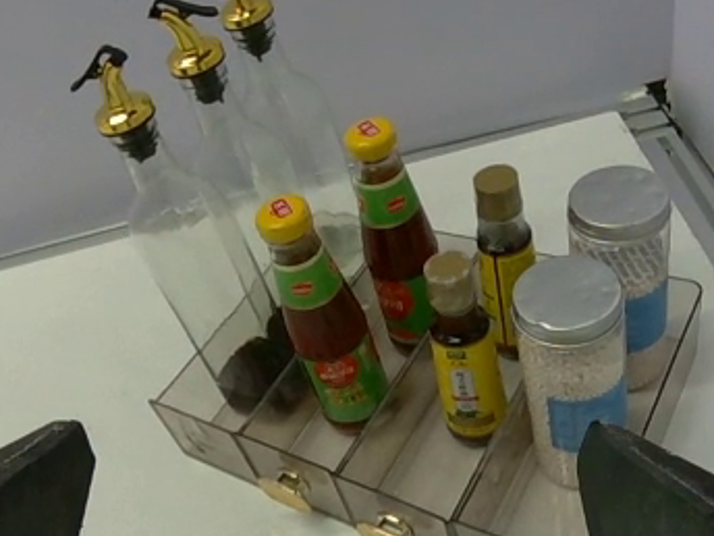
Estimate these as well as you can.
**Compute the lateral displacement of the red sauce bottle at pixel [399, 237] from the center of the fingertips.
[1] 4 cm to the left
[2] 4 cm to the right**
2

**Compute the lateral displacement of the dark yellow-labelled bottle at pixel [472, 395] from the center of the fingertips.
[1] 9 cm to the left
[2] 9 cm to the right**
2

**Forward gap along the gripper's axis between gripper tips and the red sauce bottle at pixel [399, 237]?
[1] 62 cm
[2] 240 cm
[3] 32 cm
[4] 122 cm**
3

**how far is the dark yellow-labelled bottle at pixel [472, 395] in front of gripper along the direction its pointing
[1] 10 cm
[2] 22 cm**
2

